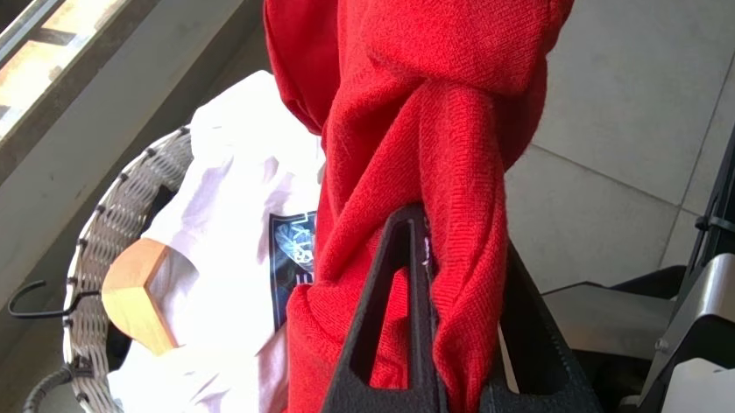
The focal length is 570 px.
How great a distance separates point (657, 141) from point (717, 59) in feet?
0.778

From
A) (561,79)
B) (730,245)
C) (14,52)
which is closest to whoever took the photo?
(730,245)

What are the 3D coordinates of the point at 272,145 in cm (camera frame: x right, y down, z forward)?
(-10.1, -6.4, 61.7)

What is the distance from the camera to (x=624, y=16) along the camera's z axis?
3.754 feet

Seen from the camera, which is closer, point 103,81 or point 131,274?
point 131,274

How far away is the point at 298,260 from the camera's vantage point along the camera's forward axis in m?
0.570

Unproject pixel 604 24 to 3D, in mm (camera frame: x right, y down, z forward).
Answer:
(469, -361, 1138)

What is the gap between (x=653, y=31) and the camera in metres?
1.127

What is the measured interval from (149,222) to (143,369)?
0.187 meters

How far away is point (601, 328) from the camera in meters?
0.618

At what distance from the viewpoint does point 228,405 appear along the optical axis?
52.5cm

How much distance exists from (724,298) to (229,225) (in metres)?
0.453

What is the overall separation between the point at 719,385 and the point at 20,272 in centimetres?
90.8

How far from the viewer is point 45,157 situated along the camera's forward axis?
813mm

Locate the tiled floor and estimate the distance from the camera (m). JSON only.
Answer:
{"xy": [618, 99], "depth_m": 1.062}

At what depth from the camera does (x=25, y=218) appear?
0.830 metres

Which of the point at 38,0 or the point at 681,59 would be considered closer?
the point at 38,0

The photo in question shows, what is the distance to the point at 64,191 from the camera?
87.8cm

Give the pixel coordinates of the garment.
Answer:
[425, 80]
